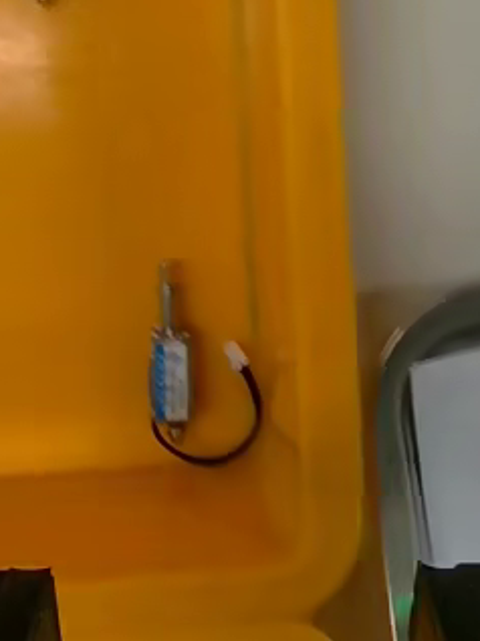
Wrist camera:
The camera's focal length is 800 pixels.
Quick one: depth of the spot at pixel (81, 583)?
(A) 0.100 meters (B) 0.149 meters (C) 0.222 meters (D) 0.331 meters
C
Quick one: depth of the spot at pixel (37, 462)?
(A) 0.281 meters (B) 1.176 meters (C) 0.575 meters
A
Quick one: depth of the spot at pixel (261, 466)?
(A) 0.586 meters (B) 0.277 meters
B
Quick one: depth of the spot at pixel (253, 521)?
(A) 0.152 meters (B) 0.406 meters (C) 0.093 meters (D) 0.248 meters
D
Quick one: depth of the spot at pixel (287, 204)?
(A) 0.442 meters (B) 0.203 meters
B
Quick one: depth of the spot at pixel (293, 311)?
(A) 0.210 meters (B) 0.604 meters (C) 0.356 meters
A
